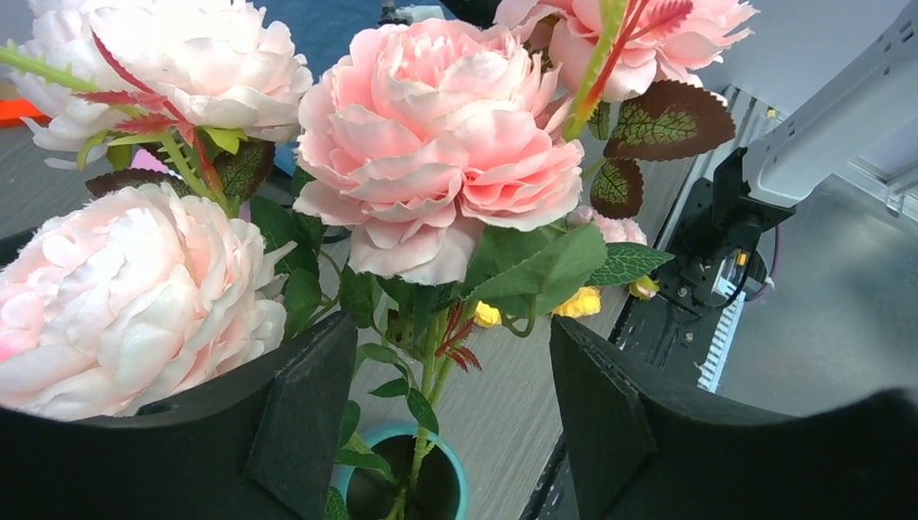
1. Determine the left-right offset of the vase at x=390, y=443 from the fingertips.
3.7 cm left.
